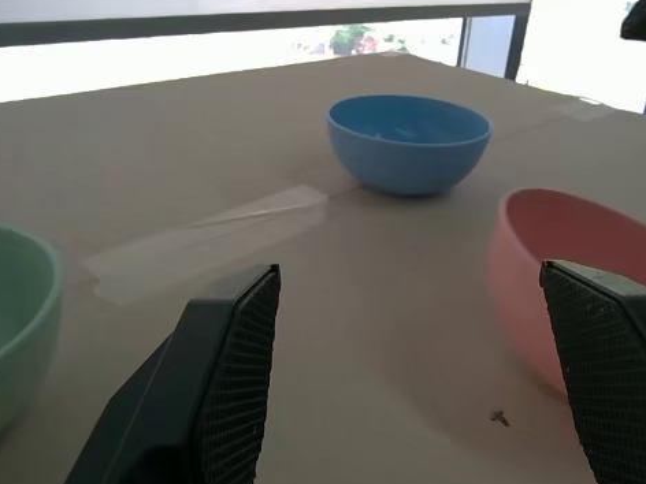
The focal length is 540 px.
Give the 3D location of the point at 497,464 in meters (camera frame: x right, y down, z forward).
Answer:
(0.072, 0.092, 0.219)

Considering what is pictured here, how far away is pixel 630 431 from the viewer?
69mm

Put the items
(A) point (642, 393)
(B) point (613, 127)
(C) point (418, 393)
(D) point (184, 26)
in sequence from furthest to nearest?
1. (D) point (184, 26)
2. (B) point (613, 127)
3. (C) point (418, 393)
4. (A) point (642, 393)

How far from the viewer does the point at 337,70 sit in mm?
841

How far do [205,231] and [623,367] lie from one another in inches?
13.51

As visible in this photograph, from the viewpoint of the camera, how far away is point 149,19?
0.846 metres

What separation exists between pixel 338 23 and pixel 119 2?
0.406 metres

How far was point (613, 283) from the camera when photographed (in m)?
0.081

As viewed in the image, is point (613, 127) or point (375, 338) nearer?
point (375, 338)

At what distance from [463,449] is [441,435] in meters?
0.011

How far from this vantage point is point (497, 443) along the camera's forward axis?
0.228m

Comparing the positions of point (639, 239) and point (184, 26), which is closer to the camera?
point (639, 239)

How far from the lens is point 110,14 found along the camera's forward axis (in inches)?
32.18

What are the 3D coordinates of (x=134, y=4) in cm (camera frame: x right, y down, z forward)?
(-28.3, -35.9, 82.8)

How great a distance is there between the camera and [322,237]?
38.5 centimetres

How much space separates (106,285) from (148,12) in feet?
2.142

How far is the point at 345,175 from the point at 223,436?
41.6 centimetres

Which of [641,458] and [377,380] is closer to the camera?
[641,458]

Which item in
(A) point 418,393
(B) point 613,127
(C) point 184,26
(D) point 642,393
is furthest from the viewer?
(C) point 184,26

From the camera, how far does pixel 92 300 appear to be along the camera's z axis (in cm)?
31.5

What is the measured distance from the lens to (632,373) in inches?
2.69

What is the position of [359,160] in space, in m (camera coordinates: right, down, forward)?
(0.029, -0.064, 0.422)

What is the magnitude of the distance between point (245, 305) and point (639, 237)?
10.70 inches
